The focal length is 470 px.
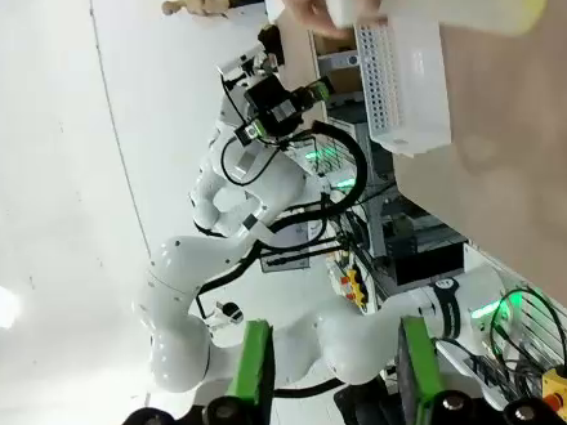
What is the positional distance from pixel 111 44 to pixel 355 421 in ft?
11.98

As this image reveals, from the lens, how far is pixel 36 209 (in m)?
4.04

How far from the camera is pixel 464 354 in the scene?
107.4 centimetres

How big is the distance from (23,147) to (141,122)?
1170 mm

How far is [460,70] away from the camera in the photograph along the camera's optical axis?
0.62 m

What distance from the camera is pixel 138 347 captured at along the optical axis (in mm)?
4351

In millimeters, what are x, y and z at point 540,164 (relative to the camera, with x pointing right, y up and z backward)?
(297, 58, -483)

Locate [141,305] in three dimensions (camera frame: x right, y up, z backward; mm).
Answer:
(-264, -170, -823)

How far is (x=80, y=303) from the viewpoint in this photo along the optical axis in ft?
14.34

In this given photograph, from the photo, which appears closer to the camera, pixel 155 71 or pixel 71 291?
pixel 155 71

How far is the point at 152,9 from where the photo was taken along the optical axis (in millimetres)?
3714

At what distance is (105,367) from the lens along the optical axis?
4.12m

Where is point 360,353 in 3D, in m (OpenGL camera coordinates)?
(0.133, -0.248, -0.786)

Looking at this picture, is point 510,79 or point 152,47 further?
point 152,47

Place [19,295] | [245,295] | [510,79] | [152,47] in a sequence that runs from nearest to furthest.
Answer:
[510,79]
[245,295]
[152,47]
[19,295]

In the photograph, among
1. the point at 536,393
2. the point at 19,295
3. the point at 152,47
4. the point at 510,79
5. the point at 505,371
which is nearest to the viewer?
the point at 510,79

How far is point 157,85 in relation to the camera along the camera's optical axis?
3.93 metres

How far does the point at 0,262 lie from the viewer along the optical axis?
13.493 feet

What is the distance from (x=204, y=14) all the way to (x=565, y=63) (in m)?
3.71

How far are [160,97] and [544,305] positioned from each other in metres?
3.78

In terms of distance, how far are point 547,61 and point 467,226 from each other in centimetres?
34.5

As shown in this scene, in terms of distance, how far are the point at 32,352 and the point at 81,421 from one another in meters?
1.38

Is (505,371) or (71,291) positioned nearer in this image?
(505,371)
